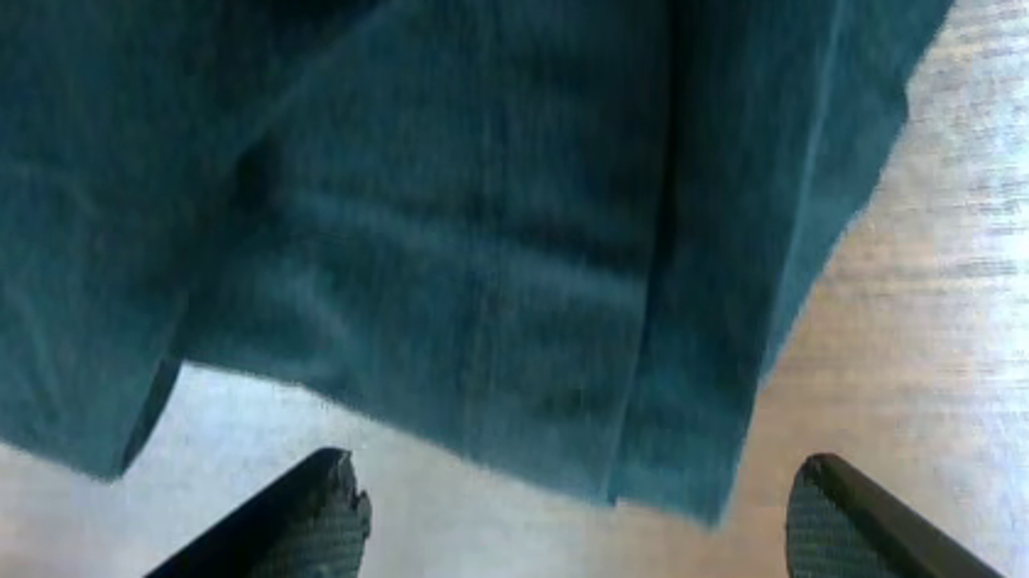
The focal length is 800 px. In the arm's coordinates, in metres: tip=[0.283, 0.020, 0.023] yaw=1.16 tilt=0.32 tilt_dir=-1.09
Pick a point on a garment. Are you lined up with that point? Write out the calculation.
Garment: pixel (354, 72)
Spot straight below the gripper: (598, 382)
Gap right in the image ≈ -0.031 m
Gap up in the image ≈ 0.040 m
Image right, in the arm's axes = (cos(yaw), sin(yaw)) = (cos(1.16), sin(1.16)) = (0.399, 0.917)
Image up, in the arm's axes = (-sin(yaw), cos(yaw)) = (-0.917, 0.399)
Move = gap right × image right + gap up × image up = -0.031 × (0.399, 0.917) + 0.040 × (-0.917, 0.399) = (-0.049, -0.012) m
New position = tip + move = (0.283, 0.020) + (-0.049, -0.012) = (0.234, 0.008) m
Length of the move = √((-0.049)² + (-0.012)²) = 0.050 m
Lined up (within 0.02 m)? 0.050 ≥ 0.02, so no
